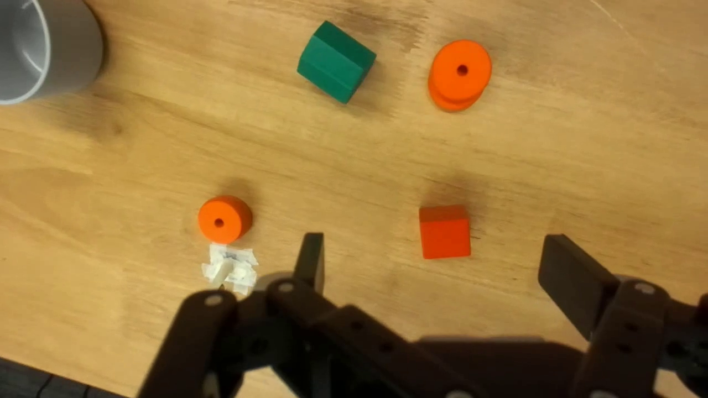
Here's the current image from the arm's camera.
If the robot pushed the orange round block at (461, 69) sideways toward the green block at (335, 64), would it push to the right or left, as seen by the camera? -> left
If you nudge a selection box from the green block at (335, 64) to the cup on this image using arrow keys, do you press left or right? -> left
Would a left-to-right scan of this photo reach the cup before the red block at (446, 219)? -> yes
